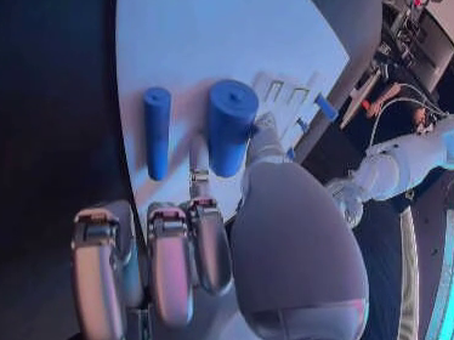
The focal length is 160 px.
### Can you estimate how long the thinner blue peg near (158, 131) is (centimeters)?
It measures roughly 4.7 cm.

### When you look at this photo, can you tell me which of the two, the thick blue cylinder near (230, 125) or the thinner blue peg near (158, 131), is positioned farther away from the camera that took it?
I'd go with the thick blue cylinder.

